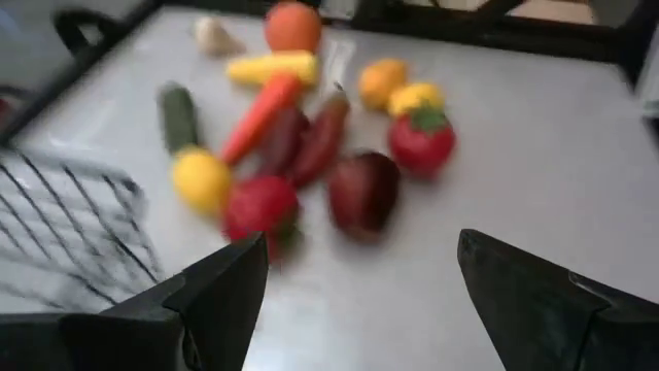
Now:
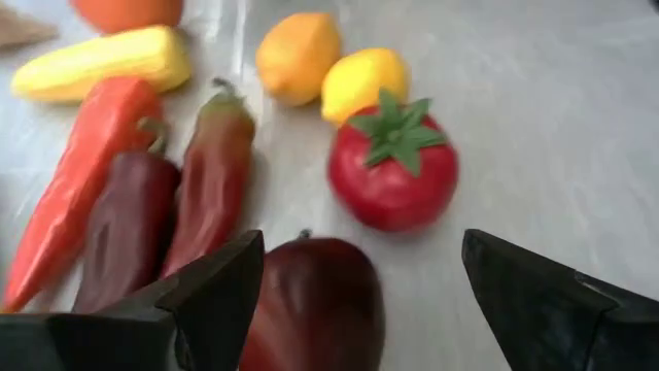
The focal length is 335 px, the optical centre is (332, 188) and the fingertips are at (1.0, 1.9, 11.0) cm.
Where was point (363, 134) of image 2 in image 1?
[409, 117]
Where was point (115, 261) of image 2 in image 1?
[272, 155]
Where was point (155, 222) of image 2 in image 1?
[293, 143]
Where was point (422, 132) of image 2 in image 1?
[438, 120]
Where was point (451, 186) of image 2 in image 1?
[450, 148]
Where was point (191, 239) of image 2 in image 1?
[310, 155]
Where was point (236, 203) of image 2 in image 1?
[335, 144]
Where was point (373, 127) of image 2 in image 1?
[414, 115]
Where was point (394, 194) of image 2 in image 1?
[419, 147]
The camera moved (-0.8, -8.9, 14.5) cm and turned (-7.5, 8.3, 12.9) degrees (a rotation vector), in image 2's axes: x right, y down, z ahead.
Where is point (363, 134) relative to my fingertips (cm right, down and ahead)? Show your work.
In image 1: (409, 117)
Lens distortion: small
Without the rotation = (409, 117) rotated by (7.5, -8.3, -12.9) degrees = (339, 61)
Shift in y = 61 - 134 = -73 px
Pixels from centre = 61 - 188 = -127 px
Depth = (focal length * move down - pixels from centre * move ahead) / shift = (335 * (-8.9) - (-127) * 14.5) / (-73) = (-2981.5 - (-1841.5)) / (-73) = -1140 / (-73) = 15.6 cm
Right of the camera = (x - centre x) * depth / focal length = (363 - 332) * 15.6 / 335 = 1.4 cm
Down from the camera = (y - centre y) * depth / focal length = (134 - 188) * 15.6 / 335 = -2.5 cm
From the fingertips = (right, down, depth) - fingertips = (1.4, -2.5, 15.6) - (1.0, 1.9, 11.0) = (0.4, -4.4, 4.6) cm
Between the fingers? no
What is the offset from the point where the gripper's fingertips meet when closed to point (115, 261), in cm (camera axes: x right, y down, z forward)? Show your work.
In image 1: (272, 155)
Lens distortion: small
Without the rotation = (272, 155) rotated by (7.5, -8.3, -12.9) degrees = (207, 129)
Shift in y = 129 - 261 = -132 px
Pixels from centre = 129 - 188 = -59 px
Depth = (focal length * move down - pixels from centre * move ahead) / shift = (335 * (-8.9) - (-59) * 14.5) / (-132) = (-2981.5 - (-855.5)) / (-132) = -2126 / (-132) = 16.1 cm
Right of the camera: about -10.6 cm
Down from the camera: about 3.5 cm
From the fingertips = (right, down, depth) - fingertips = (-10.6, 3.5, 16.1) - (1.0, 1.9, 11.0) = (-11.6, 1.6, 5.1) cm
Between the fingers? no
